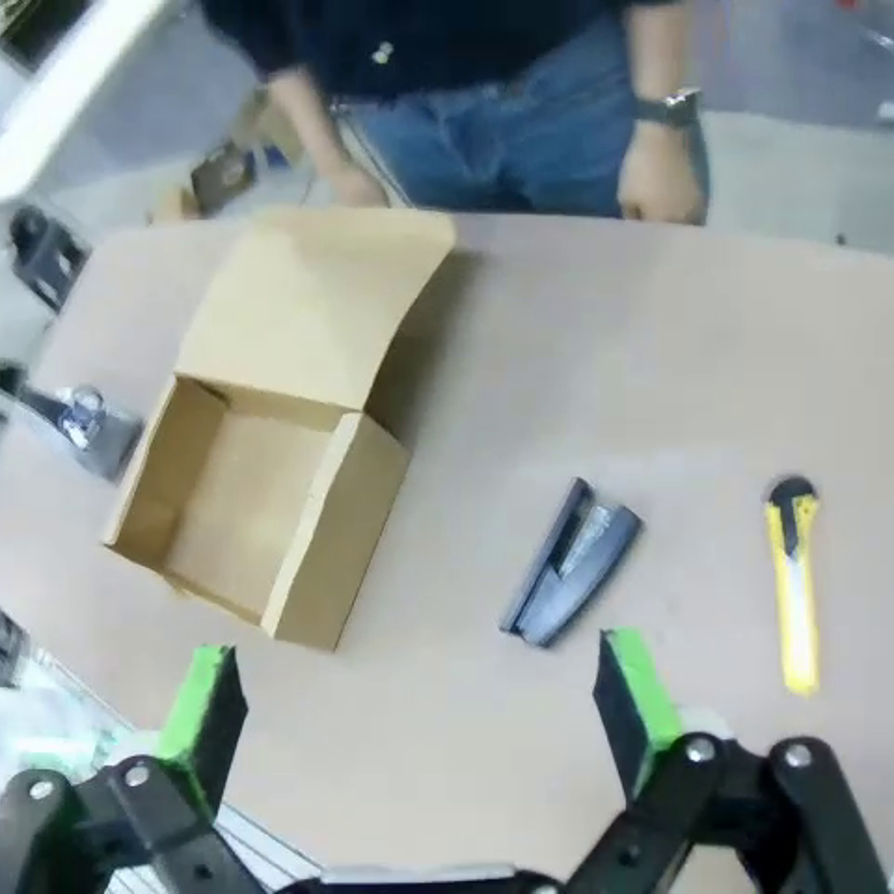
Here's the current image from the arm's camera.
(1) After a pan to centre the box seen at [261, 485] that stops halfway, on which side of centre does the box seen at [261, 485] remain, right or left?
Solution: left
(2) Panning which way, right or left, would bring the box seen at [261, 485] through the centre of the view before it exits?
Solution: left
